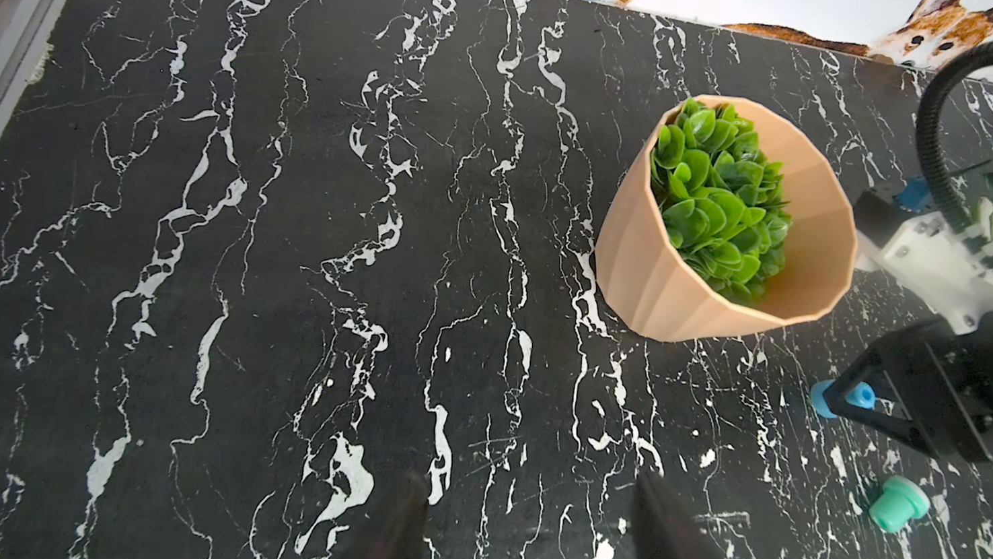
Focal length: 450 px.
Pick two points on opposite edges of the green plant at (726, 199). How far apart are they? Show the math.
True size ≈ 10.5 cm
Opposite edges: (659, 133), (785, 258)
Apparent size = √((785 − 659)² + (258 − 133)²) = 177 px
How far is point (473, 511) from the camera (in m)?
0.270
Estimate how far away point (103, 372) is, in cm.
25.1
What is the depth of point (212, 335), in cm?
27.1
